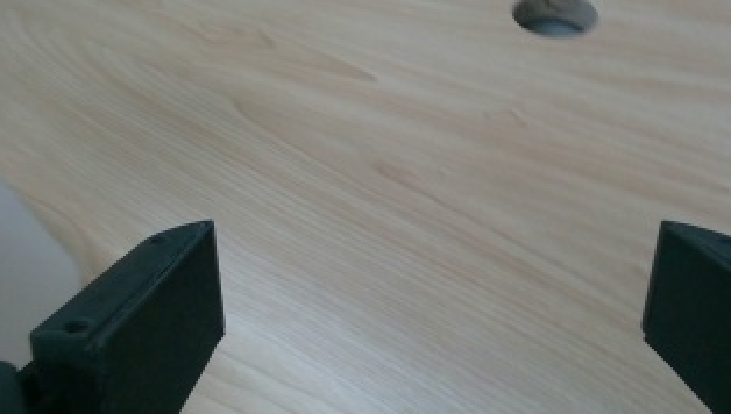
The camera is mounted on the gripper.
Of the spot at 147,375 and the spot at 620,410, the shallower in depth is the spot at 147,375.
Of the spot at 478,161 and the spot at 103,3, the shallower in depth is the spot at 478,161.
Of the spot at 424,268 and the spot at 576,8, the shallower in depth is the spot at 424,268.
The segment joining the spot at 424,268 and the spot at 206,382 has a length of 90 mm.
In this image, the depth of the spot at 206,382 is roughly 180 mm.
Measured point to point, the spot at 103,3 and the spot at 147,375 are 359 mm apart.
